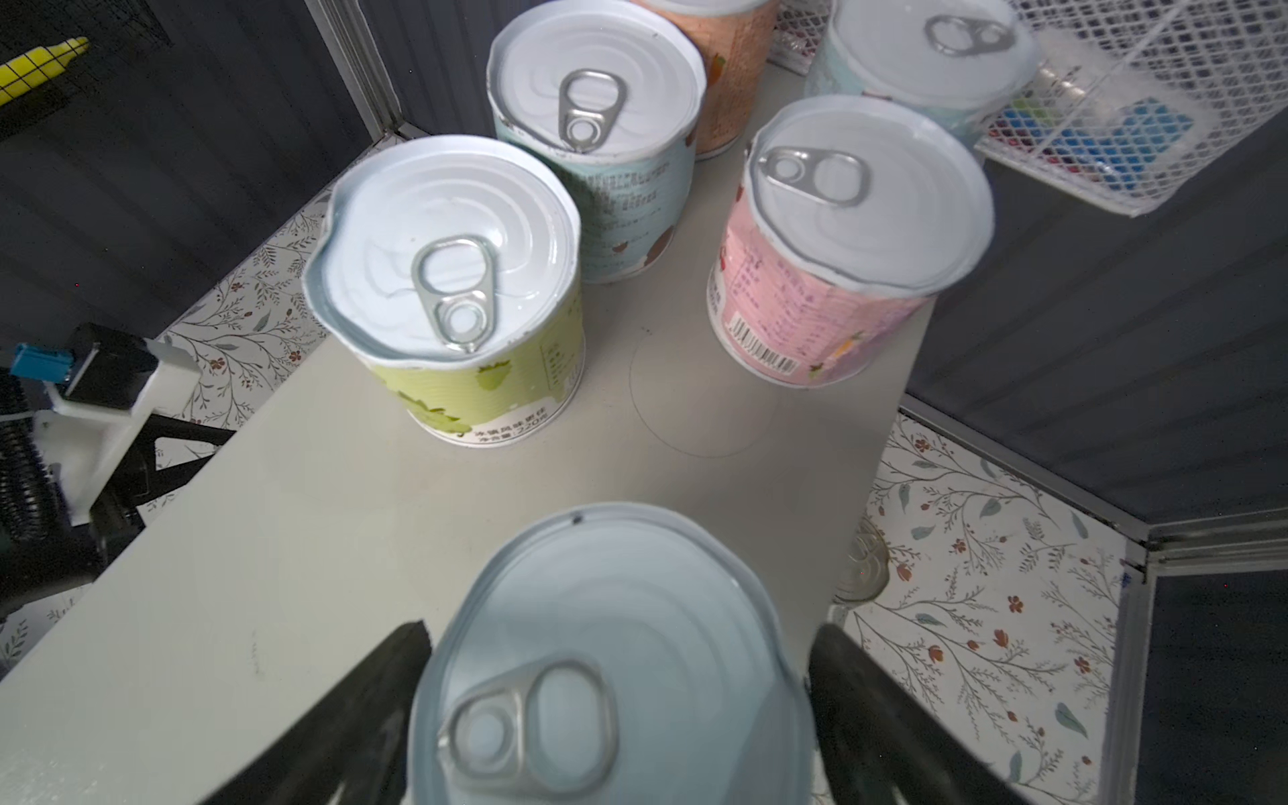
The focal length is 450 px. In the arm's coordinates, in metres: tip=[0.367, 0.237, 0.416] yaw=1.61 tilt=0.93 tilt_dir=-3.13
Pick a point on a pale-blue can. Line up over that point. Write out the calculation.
Pale-blue can: at (612, 682)
Where the gripper would land: (615, 650)
Error right in the picture: about -0.001 m
Error up in the picture: about -0.005 m
Picture right, in the arm's axes = (cos(yaw), sin(yaw)) = (cos(1.61), sin(1.61)) = (-0.039, 0.999)
Picture up, in the arm's axes = (-sin(yaw), cos(yaw)) = (-0.999, -0.039)
Move = error right * picture right + error up * picture up = -0.001 * (-0.039, 0.999) + (-0.005) * (-0.999, -0.039) = (0.005, -0.001) m
New position = tip + move = (0.367, 0.237) + (0.005, -0.001) = (0.372, 0.236) m
Distance to move = sqrt(0.005^2 + (-0.001)^2) = 0.005 m
Lined up already (within 0.02 m)? 0.005 < 0.02, so yes
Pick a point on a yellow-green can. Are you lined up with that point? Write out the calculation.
Yellow-green can: at (454, 280)
Where the gripper would land: (615, 650)
Error right in the picture: about -0.043 m
Error up in the picture: about 0.081 m
Picture right, in the arm's axes = (cos(yaw), sin(yaw)) = (cos(1.61), sin(1.61)) = (-0.039, 0.999)
Picture up, in the arm's axes = (-sin(yaw), cos(yaw)) = (-0.999, -0.039)
Move = error right * picture right + error up * picture up = -0.043 * (-0.039, 0.999) + 0.081 * (-0.999, -0.039) = (-0.079, -0.046) m
New position = tip + move = (0.367, 0.237) + (-0.079, -0.046) = (0.288, 0.191) m
Distance to move = sqrt((-0.079)^2 + (-0.046)^2) = 0.091 m
Lined up (within 0.02 m)? 0.091 >= 0.02, so no
